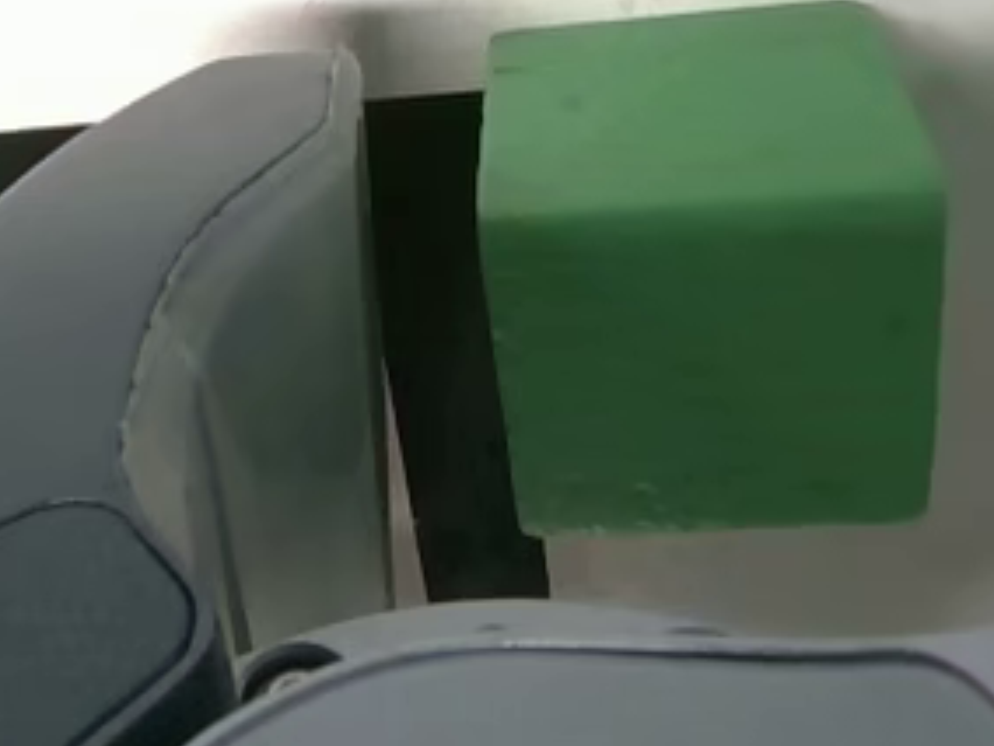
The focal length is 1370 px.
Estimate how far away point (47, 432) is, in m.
0.080
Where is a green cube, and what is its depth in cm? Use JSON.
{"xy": [708, 187], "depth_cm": 12.0}
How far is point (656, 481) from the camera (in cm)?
13.4
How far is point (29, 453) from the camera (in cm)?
7.9
